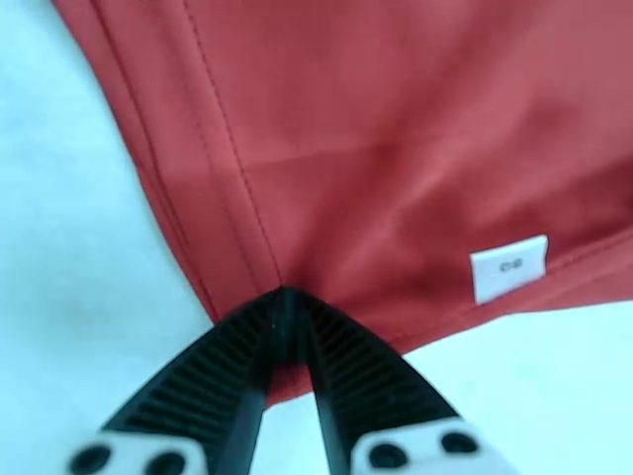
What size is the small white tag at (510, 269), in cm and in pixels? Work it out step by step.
True span ≈ 2.3 cm
Edges: (472, 279), (545, 260)
Apparent span = √((545 − 472)² + (279 − 260)²) = 75 px
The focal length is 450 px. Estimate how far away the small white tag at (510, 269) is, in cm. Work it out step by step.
Distance = focal length × true span ÷ apparent span = 450 × 2.3 ÷ 75 = 13.8 cm
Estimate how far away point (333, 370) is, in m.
0.097
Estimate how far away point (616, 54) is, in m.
0.121
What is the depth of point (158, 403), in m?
0.087
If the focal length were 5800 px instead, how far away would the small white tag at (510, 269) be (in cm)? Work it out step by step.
Distance = focal length × true span ÷ apparent span = 5800 × 2.3 ÷ 75 = 177.9 cm
